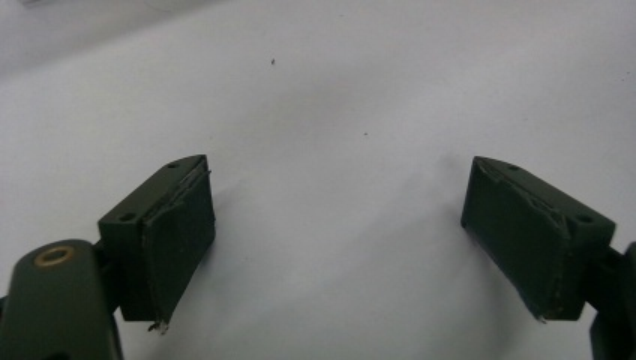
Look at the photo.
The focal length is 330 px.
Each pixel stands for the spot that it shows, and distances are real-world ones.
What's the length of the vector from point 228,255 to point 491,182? approximately 7.4 cm
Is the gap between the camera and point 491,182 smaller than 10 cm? yes
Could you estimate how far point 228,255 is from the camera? approximately 9.7 cm
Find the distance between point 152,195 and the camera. approximately 6.8 cm
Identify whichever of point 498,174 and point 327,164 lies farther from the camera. point 327,164
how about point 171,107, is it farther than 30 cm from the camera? no
